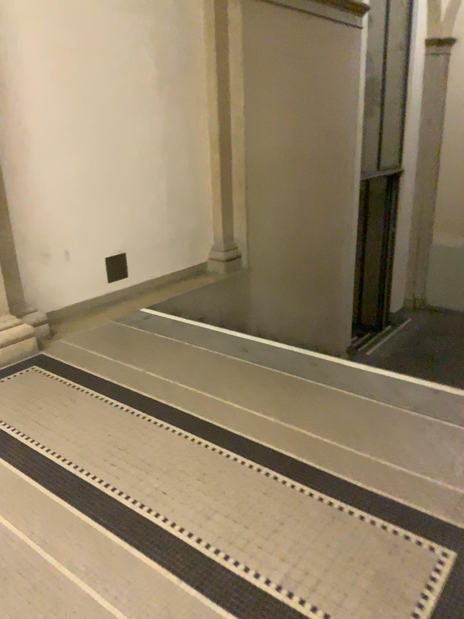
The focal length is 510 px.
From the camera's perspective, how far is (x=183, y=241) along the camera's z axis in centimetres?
469

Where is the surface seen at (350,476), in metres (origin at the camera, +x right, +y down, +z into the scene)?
(0.47, 0.68, 1.99)

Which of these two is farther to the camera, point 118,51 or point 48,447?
point 118,51

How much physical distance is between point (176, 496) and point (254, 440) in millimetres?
461

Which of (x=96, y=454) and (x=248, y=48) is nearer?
(x=96, y=454)

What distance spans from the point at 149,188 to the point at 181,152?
0.48 metres

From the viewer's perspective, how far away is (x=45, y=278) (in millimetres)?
3604

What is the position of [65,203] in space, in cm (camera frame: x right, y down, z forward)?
(-118, -71, 362)

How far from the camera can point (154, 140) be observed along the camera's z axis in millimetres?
4180

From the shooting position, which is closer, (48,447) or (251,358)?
(48,447)

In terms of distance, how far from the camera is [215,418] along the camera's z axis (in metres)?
2.42

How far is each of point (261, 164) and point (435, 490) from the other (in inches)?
144

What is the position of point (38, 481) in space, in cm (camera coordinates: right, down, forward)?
(-76, 71, 203)

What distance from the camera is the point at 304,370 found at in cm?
289

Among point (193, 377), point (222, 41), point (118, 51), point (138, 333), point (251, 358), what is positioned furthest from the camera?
point (222, 41)

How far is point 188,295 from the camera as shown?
14.7ft

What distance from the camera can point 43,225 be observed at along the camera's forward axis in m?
3.50

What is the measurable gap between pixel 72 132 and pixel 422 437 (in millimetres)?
2956

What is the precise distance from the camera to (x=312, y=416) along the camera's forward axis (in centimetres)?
242

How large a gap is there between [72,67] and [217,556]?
10.5 feet

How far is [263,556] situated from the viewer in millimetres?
1630

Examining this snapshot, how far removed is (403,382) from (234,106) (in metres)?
2.99

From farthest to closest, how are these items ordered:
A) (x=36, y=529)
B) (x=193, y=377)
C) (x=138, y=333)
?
(x=138, y=333) → (x=193, y=377) → (x=36, y=529)
